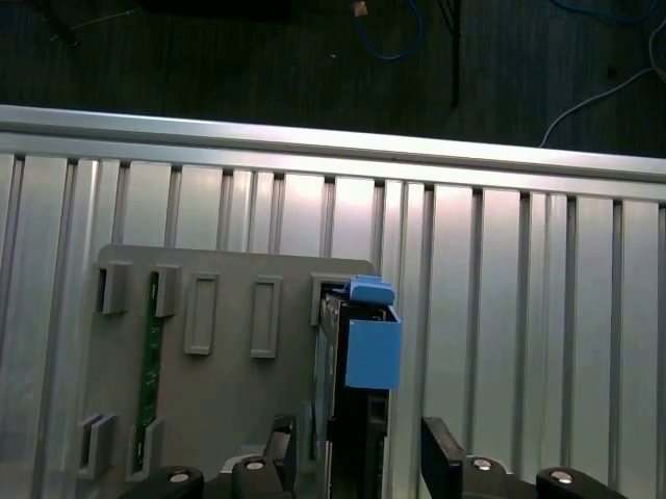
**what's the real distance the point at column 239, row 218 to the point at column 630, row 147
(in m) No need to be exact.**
around 1.35m

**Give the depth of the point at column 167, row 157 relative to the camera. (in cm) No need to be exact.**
around 31cm

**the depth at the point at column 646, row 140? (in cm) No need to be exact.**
around 123cm

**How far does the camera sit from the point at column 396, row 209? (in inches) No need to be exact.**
around 13in

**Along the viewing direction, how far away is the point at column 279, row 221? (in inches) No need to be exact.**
around 13in

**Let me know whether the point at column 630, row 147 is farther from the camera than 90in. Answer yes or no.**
no

